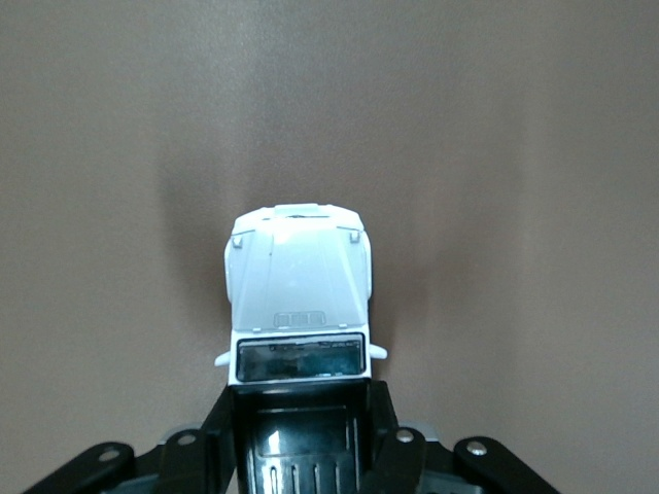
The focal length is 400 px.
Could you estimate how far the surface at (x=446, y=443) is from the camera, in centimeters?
17.9 cm
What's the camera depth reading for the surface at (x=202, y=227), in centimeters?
15.8 cm
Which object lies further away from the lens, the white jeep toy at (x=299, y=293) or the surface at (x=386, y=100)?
the surface at (x=386, y=100)
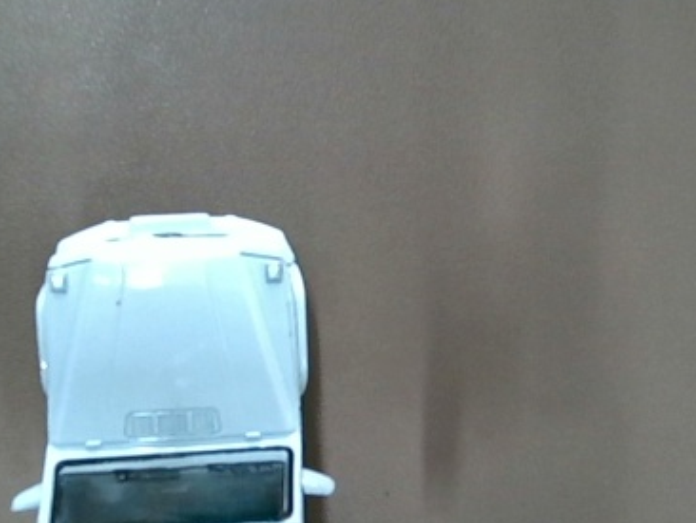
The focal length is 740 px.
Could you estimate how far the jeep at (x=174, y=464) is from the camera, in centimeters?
12.7 cm
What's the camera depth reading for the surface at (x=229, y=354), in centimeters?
13.3 cm
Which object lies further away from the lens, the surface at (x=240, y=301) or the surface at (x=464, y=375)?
the surface at (x=464, y=375)
